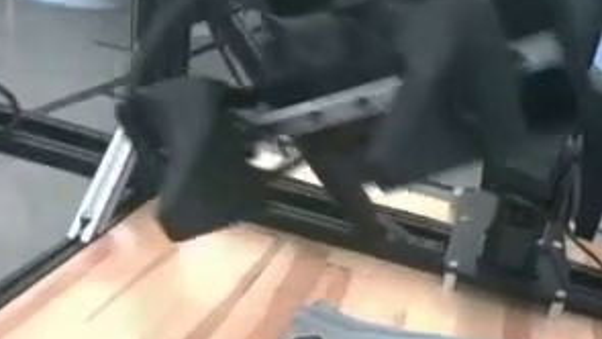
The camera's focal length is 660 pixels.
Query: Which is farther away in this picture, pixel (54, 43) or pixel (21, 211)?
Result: Pixel (54, 43)
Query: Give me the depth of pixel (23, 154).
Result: Roughly 745 millimeters
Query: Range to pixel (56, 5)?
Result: Roughly 4537 millimeters
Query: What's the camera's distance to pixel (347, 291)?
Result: Roughly 593 millimeters
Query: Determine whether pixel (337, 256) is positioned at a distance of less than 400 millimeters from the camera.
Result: No
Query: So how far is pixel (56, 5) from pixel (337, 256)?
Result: Roughly 4289 millimeters
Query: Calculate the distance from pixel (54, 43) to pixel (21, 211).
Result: Roughly 1814 millimeters
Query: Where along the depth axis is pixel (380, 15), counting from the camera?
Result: Roughly 258 millimeters
